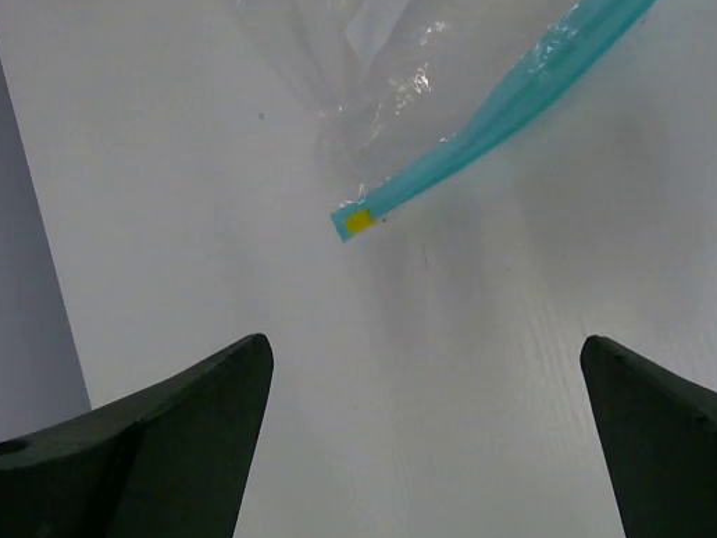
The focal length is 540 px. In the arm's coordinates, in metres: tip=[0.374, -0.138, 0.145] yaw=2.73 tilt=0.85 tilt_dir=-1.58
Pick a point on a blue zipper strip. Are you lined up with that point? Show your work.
Blue zipper strip: pixel (580, 39)
Where the gripper would land if it went straight down: (543, 296)
Offset right in the picture ≈ 0.015 m
Offset up in the picture ≈ 0.120 m
Picture right, in the arm's axes = (cos(yaw), sin(yaw)) = (cos(2.73), sin(2.73)) = (-0.916, 0.400)
Picture up, in the arm's axes = (-sin(yaw), cos(yaw)) = (-0.400, -0.916)
Move = offset right × picture right + offset up × picture up = 0.015 × (-0.916, 0.400) + 0.120 × (-0.400, -0.916) = (-0.062, -0.104) m
Target = tip + move = (0.374, -0.138) + (-0.062, -0.104) = (0.312, -0.242) m
Distance to move = √((-0.062)² + (-0.104)²) = 0.121 m
Lined up (within 0.02 m)? 0.121 ≥ 0.02, so no
